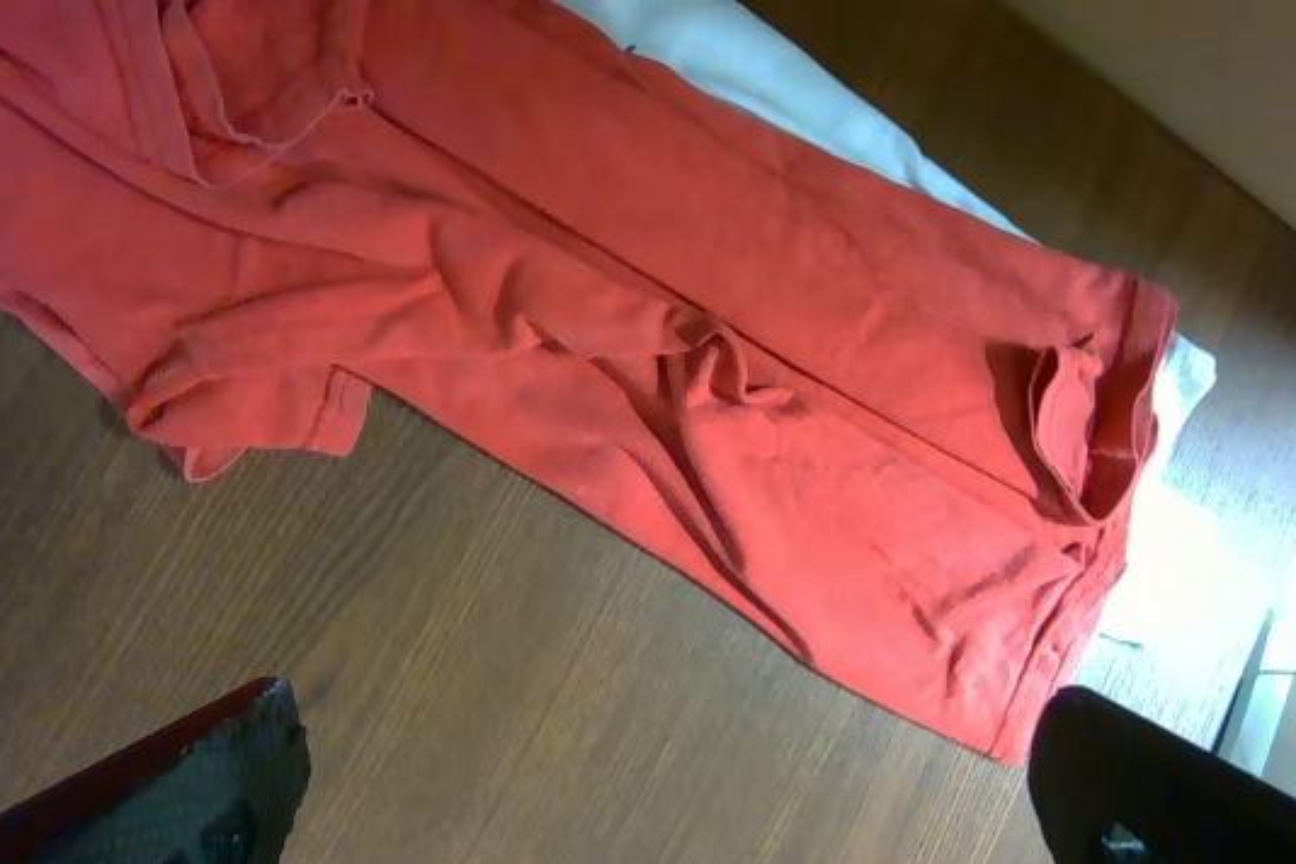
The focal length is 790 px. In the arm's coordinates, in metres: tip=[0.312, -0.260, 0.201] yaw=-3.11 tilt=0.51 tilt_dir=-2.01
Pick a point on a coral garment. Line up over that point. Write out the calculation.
Coral garment: at (299, 202)
Where the gripper would land: (533, 533)
Offset right in the image ~ -0.082 m
Offset up in the image ~ 0.118 m
Image right, in the arm's axes = (cos(yaw), sin(yaw)) = (cos(-3.11), sin(-3.11)) = (-1.000, -0.032)
Image up, in the arm's axes = (-sin(yaw), cos(yaw)) = (0.032, -1.000)
Move = offset right * image right + offset up * image up = -0.082 * (-1.000, -0.032) + 0.118 * (0.032, -1.000) = (0.086, -0.115) m
New position = tip + move = (0.312, -0.260) + (0.086, -0.115) = (0.398, -0.375) m
Length of the move = sqrt(0.086**2 + (-0.115)**2) = 0.144 m
Lined up before moving (within 0.02 m)? 0.144 >= 0.02, so no
